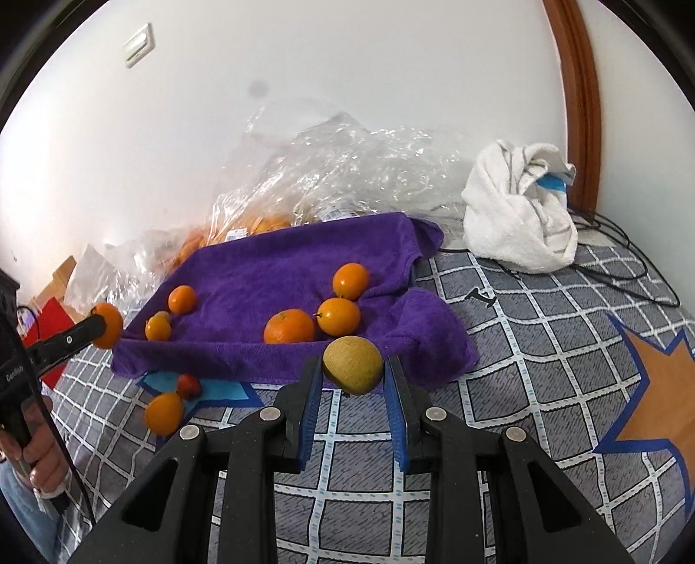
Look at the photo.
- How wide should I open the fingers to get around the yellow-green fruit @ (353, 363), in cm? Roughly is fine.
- 3 cm
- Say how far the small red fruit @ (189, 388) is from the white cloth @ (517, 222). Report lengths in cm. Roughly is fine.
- 32 cm
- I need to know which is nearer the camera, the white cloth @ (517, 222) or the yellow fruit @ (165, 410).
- the yellow fruit
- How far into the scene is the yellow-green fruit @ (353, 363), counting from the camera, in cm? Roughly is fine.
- 11 cm
